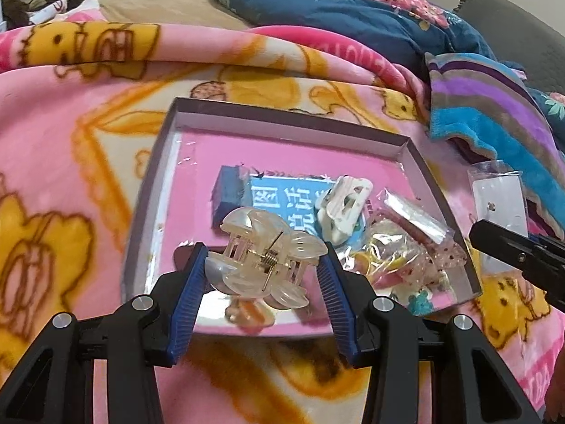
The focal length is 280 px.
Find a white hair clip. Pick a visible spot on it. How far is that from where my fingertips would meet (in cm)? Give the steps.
Where the fingertips would meet: pixel (260, 256), depth ≈ 13.1 cm
White hair clip: pixel (341, 211), depth ≈ 23.7 cm
Ahead = object depth − fingertip depth = 23.7 − 13.1 = 10.6 cm
Right of the fingertips ≈ 7.0 cm
Down from the fingertips ≈ -1.0 cm
Straight-line distance = √(ahead² + right² + down²) = √(10.6² + 7.0² + (-1.0)²) = 12.7 cm
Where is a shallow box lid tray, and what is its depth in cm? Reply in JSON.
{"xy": [152, 184], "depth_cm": 22.2}
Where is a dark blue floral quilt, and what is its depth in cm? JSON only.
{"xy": [330, 1], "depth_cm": 50.5}
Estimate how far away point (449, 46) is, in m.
0.508
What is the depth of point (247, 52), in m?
0.383
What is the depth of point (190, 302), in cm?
9.0
